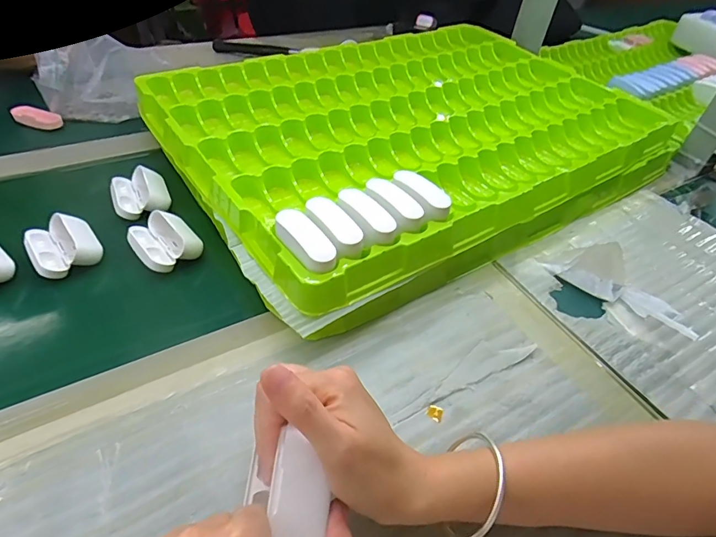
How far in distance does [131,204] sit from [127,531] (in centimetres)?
32.1

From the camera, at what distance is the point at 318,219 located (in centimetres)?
35.0

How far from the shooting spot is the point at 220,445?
0.29m

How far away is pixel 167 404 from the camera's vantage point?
31.3 cm

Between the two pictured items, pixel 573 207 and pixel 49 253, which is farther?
pixel 573 207

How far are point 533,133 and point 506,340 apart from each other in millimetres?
283

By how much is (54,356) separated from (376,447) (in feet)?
0.94

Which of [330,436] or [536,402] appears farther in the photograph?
[536,402]

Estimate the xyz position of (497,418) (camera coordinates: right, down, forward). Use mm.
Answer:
(103, 111, 327)

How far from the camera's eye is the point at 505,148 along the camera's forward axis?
508mm

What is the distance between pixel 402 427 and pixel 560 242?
0.29 m

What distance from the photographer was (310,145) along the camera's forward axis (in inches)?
19.73

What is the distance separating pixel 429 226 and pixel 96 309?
29.7cm

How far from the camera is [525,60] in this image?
2.281 ft

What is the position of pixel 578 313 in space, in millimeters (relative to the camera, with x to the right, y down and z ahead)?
(204, 42, 410)

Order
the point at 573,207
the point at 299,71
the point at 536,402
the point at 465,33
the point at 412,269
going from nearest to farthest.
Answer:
the point at 536,402 < the point at 412,269 < the point at 573,207 < the point at 299,71 < the point at 465,33

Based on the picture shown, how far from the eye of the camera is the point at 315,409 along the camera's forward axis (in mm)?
210

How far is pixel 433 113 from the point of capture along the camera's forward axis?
22.92 inches

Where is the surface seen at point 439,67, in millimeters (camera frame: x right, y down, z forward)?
(126, -308, 680)

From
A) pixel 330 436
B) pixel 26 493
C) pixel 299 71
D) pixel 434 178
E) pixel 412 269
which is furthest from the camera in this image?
pixel 299 71

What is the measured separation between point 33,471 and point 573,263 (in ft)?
1.52

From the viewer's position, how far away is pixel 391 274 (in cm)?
36.7

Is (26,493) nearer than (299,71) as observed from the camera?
Yes
